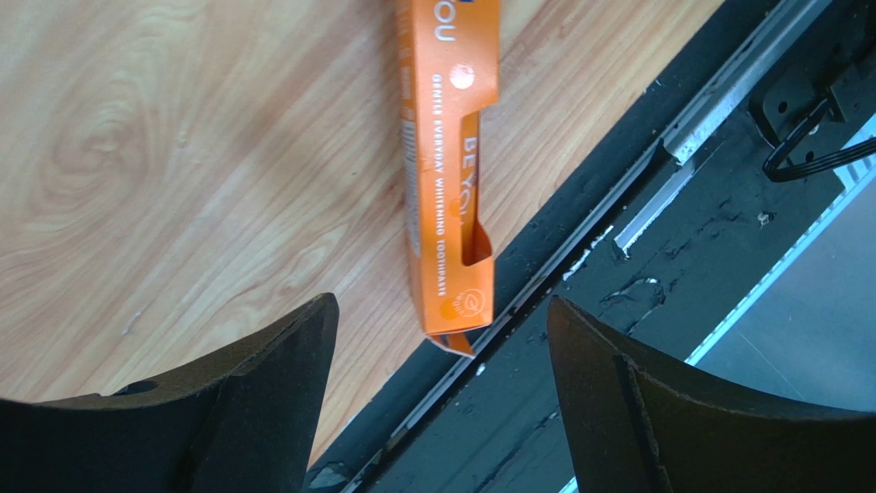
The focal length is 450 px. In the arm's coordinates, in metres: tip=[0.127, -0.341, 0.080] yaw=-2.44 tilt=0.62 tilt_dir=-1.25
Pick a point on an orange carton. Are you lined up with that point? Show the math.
Orange carton: pixel (448, 28)
Where the gripper would land if it went straight down: (420, 270)
Gap right in the image ≈ 0.010 m
Gap up in the image ≈ 0.091 m
Image right, in the arm's axes = (cos(yaw), sin(yaw)) = (cos(-2.44), sin(-2.44)) = (-0.764, -0.645)
Image up, in the arm's axes = (-sin(yaw), cos(yaw)) = (0.645, -0.764)
Move = gap right * image right + gap up * image up = 0.010 * (-0.764, -0.645) + 0.091 * (0.645, -0.764) = (0.051, -0.076) m
Goal = tip + move = (0.127, -0.341) + (0.051, -0.076) = (0.178, -0.417) m
Distance to move = sqrt(0.051^2 + (-0.076)^2) = 0.092 m
Lined up (within 0.02 m)? 0.092 >= 0.02, so no
